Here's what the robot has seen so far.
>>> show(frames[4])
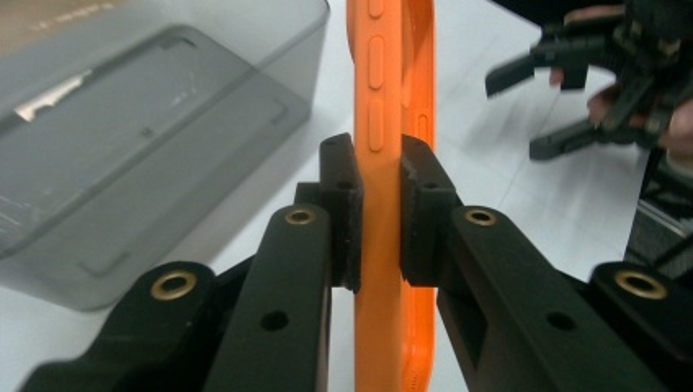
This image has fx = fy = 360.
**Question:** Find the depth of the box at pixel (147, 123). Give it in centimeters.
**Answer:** about 27.3 cm

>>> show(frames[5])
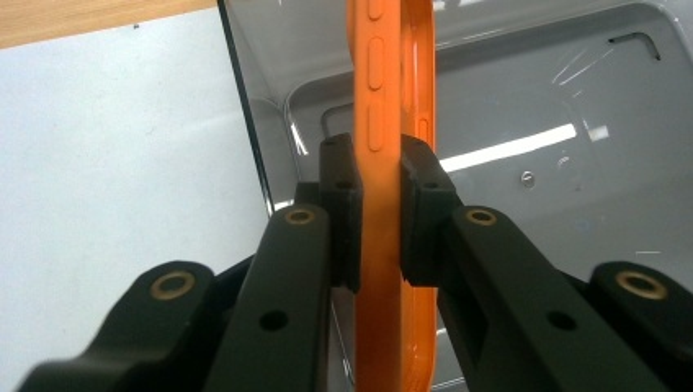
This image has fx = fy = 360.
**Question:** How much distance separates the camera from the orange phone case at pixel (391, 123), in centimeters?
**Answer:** about 9.5 cm

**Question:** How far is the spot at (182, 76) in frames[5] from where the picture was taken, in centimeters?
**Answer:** about 19.1 cm

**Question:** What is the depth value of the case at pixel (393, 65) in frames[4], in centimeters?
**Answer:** about 9.7 cm

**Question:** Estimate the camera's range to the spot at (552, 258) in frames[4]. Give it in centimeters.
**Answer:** about 28.4 cm

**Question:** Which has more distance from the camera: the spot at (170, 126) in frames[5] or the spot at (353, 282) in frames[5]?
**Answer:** the spot at (170, 126) in frames[5]

